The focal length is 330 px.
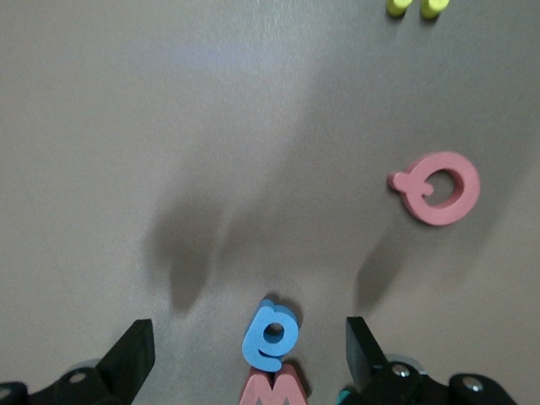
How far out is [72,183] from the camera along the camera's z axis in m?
0.15

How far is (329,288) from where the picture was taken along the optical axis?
0.16 m

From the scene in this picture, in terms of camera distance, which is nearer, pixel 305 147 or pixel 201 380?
pixel 305 147

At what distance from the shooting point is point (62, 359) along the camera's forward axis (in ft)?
0.56

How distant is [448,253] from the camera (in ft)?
0.51

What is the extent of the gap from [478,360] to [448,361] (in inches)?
0.60

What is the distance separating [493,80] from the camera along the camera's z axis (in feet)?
0.47

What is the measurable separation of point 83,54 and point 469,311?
0.22 m

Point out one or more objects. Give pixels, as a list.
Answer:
- yellow letter [434,7]

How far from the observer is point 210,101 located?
0.15 meters

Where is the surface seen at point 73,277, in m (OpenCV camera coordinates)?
(-0.099, 0.037, 0.162)

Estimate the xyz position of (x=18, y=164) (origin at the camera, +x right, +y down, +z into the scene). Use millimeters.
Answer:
(-120, -18, 153)

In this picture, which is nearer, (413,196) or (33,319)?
(413,196)

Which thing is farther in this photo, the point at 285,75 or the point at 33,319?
the point at 33,319

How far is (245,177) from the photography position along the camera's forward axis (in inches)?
5.97

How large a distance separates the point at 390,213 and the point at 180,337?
4.78 inches

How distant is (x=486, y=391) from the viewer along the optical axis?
9.1cm

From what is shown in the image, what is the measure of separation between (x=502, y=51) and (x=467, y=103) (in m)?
0.03
